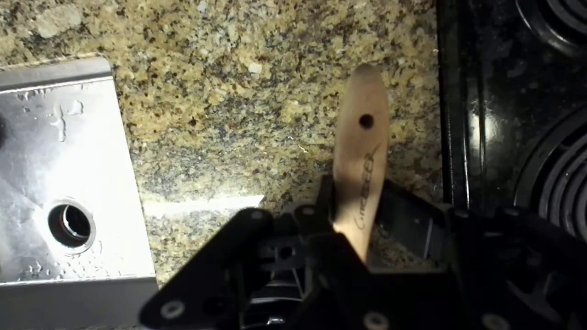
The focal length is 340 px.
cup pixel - Cup not visible
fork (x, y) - No fork visible
point-to-point distance pixel <534, 74>–the wooden handle near <362, 137> - 30.3 centimetres
camera-nearest of pixel <15, 94> and pixel <179, 181> - Pixel <179, 181>
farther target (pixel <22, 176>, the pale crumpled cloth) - No pale crumpled cloth in view
